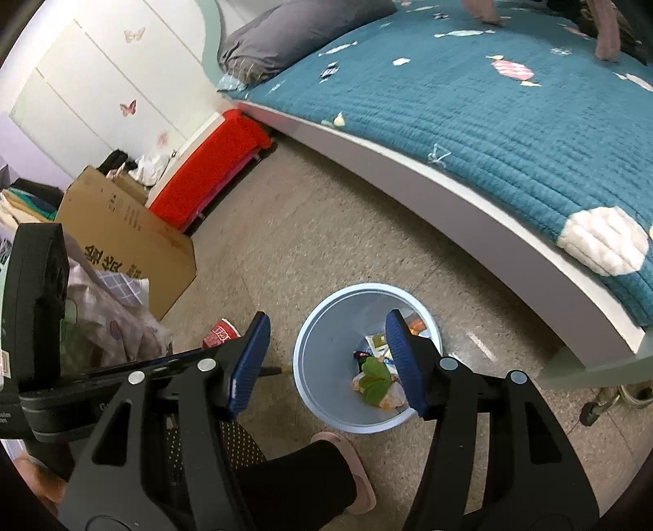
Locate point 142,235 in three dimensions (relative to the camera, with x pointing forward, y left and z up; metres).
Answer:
(0.958, 0.880, 0.080)

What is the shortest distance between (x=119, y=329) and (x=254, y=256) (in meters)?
0.768

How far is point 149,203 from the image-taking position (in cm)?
116.9

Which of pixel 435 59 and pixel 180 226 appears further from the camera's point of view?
pixel 180 226

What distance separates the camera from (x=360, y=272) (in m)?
0.744

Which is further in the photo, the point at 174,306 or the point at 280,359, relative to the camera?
the point at 174,306

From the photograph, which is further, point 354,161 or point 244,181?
point 244,181

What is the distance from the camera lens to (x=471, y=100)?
0.877 feet

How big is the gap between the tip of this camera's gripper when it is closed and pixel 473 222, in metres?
0.233

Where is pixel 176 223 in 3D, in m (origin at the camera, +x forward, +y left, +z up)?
(1.315, 0.913, 0.175)

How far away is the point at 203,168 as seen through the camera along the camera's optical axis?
48.72 inches

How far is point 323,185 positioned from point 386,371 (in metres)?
0.771

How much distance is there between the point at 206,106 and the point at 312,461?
5.957 feet

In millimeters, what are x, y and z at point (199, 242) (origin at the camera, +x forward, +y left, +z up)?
(1342, 754, 56)

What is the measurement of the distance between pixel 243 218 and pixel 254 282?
1.336ft

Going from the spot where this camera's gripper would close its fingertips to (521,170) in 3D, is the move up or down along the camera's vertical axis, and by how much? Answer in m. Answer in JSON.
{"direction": "up", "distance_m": 0.118}

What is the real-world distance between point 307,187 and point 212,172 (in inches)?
24.99

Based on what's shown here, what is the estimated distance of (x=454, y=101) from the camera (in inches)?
11.10

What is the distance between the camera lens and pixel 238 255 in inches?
42.50

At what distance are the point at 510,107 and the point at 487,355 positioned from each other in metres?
0.506

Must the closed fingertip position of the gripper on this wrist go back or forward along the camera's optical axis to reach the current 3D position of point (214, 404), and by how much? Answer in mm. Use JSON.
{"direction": "back", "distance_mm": 66}

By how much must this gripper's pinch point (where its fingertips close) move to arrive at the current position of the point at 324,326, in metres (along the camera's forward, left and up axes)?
(0.334, 0.008, -0.103)

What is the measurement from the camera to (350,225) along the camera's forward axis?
33.40 inches

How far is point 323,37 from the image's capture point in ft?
2.643

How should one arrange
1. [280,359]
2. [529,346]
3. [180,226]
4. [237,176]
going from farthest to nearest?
[237,176] > [180,226] > [280,359] > [529,346]

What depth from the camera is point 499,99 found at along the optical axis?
24.1 centimetres

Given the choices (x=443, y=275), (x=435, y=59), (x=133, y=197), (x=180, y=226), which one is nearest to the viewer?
(x=435, y=59)
